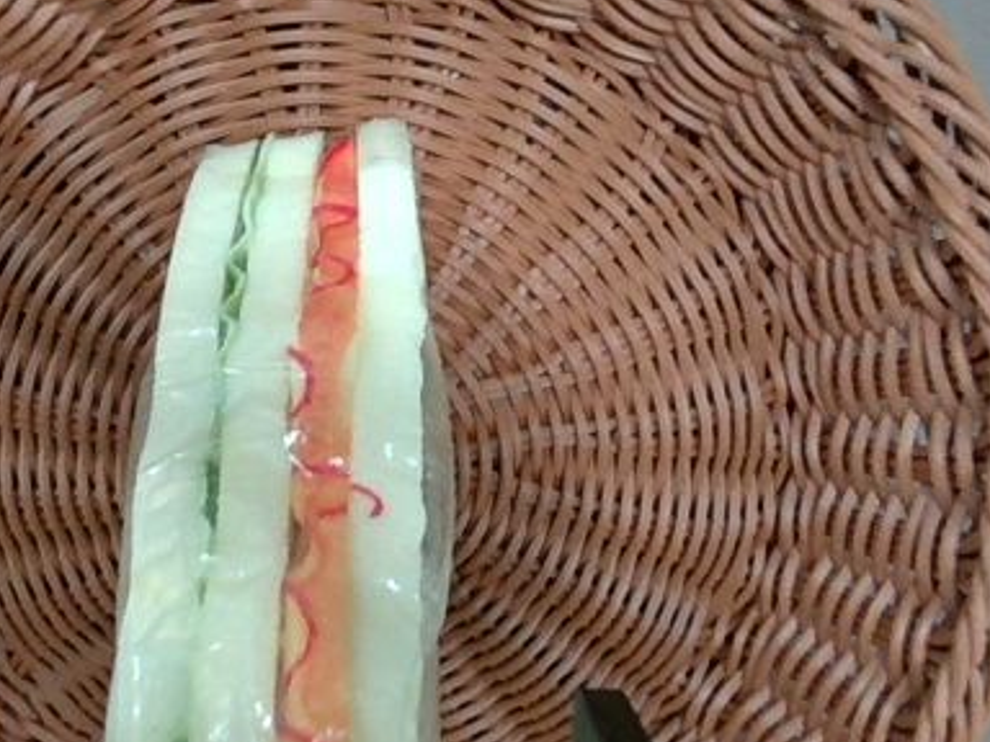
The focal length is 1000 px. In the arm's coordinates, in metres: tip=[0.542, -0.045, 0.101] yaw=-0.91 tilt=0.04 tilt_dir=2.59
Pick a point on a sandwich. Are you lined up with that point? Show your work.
Sandwich: pixel (277, 555)
Where the gripper would land: (286, 704)
Gap right in the image ≈ 0.000 m
Gap up in the image ≈ 0.026 m
Image right, in the arm's axes = (cos(yaw), sin(yaw)) = (cos(-0.91), sin(-0.91)) = (0.614, -0.790)
Image up, in the arm's axes = (-sin(yaw), cos(yaw)) = (0.790, 0.614)
Move = gap right × image right + gap up × image up = 0.000 × (0.614, -0.790) + 0.026 × (0.790, 0.614) = (0.021, 0.016) m
Goal = tip + move = (0.542, -0.045) + (0.021, 0.016) = (0.563, -0.029) m
Distance to move = √(0.021² + 0.016²) = 0.026 m
Lined up (within 0.02 m)? 0.026 ≥ 0.02, so no
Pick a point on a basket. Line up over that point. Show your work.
Basket: pixel (766, 269)
Where the gripper would land: (286, 704)
Gap right in the image ≈ 0.108 m
Gap up in the image ≈ 0.064 m
Image right, in the arm's axes = (cos(yaw), sin(yaw)) = (cos(-0.91), sin(-0.91)) = (0.614, -0.790)
Image up, in the arm's axes = (-sin(yaw), cos(yaw)) = (0.790, 0.614)
Move = gap right × image right + gap up × image up = 0.108 × (0.614, -0.790) + 0.064 × (0.790, 0.614) = (0.117, -0.046) m
Goal = tip + move = (0.542, -0.045) + (0.117, -0.046) = (0.659, -0.091) m
Distance to move = √(0.117² + (-0.046)²) = 0.126 m
Lined up before the move (within 0.02 m)? 0.126 ≥ 0.02, so no
